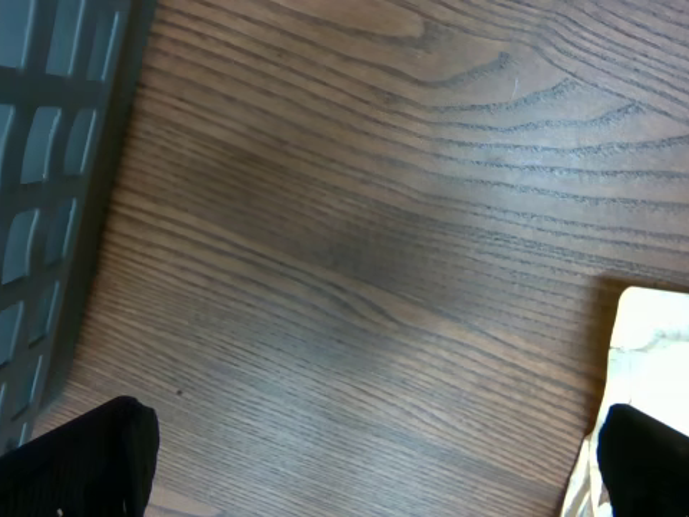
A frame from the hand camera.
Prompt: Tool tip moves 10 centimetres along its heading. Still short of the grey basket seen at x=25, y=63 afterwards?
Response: nope

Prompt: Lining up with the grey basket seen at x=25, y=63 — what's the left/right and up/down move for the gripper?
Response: 9.8 centimetres left, 6.5 centimetres up

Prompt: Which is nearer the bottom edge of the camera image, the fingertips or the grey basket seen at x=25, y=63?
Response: the fingertips

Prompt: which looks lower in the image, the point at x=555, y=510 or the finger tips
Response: the point at x=555, y=510

